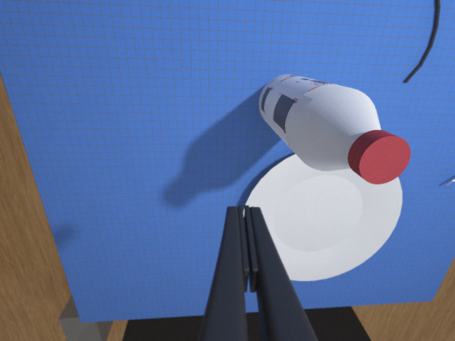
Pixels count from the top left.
Q: What's the 3D distance the plate at (325,217) to point (426,292)? In centimetres, please. A rough figure will do.
A: Roughly 31 cm
Q: In this picture, how far from the camera is the bottle at (332,128)? In centimetres, please. A rough figure will do.
A: Roughly 17 cm
Q: How far is point (101,221) from where the picture was taken? In centimetres, please. A rough figure will do.
A: Roughly 38 cm
